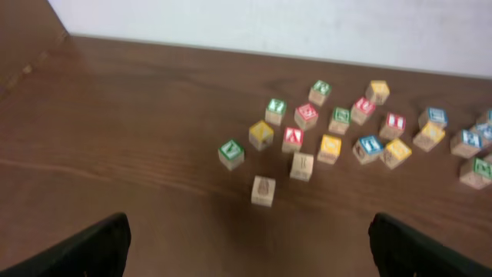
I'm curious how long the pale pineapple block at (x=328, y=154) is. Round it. 4 centimeters.
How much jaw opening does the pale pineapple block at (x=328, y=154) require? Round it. 3 centimeters.
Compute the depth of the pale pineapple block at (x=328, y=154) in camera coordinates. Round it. 39 centimeters.
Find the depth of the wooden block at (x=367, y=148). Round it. 39 centimeters.
